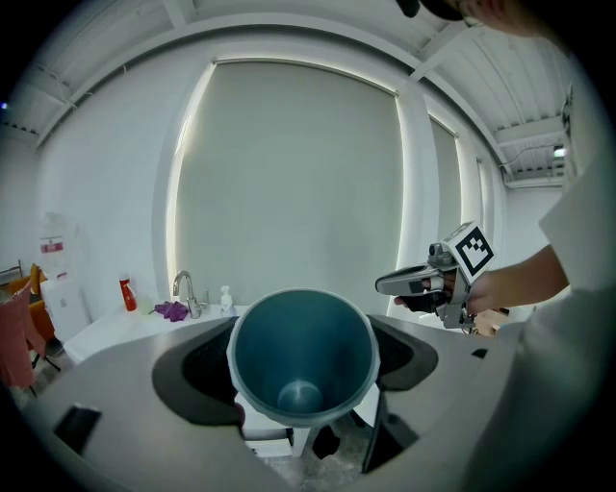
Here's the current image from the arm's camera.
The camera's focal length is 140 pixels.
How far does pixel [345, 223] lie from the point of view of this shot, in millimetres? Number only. 874
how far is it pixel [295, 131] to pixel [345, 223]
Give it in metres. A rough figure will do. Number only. 0.65
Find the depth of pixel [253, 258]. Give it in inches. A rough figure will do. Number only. 32
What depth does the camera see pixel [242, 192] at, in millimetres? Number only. 746
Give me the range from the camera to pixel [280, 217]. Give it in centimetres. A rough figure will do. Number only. 80
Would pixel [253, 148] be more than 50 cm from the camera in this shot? yes
